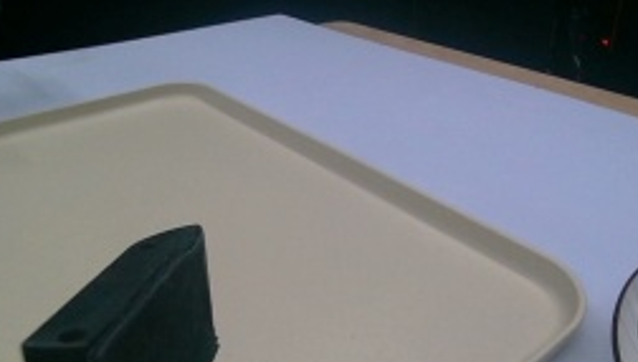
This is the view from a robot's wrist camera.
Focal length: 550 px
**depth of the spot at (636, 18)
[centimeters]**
About 169.8 cm

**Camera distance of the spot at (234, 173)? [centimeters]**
About 34.8 cm

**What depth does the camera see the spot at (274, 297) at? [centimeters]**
About 24.1 cm

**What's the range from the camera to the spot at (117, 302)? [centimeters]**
About 7.2 cm

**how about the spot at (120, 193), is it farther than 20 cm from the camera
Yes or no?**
Yes

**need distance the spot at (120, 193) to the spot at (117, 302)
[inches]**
About 10.9 in

